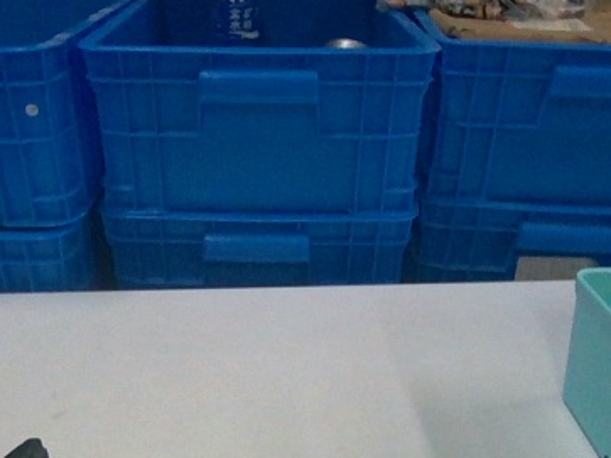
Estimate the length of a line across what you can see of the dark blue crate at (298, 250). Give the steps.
Real size ~ 28.7 cm
Opposite edges: (111, 247), (401, 252)
Size in the image = sqrt((401 - 111)**2 + (252 - 247)**2) = 290 px
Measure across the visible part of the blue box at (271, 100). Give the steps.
Real size ~ 28.4 cm
Opposite edges: (98, 100), (421, 100)
Size in the image = 421 - 98 = 323 px
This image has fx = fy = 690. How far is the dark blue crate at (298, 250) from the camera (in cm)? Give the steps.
Distance from the camera = focal length * real size / size in the image = 690 * 28.7 / 290 = 68.3 cm
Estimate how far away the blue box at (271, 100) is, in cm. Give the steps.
Distance from the camera = focal length * real size / size in the image = 690 * 28.4 / 323 = 60.7 cm
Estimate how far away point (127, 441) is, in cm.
45.6
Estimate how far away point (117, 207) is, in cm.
65.3
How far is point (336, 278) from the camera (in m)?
0.690
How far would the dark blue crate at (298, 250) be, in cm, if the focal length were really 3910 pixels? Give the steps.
Distance from the camera = focal length * real size / size in the image = 3910 * 28.7 / 290 = 387.0 cm
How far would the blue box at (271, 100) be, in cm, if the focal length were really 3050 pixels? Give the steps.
Distance from the camera = focal length * real size / size in the image = 3050 * 28.4 / 323 = 268.2 cm
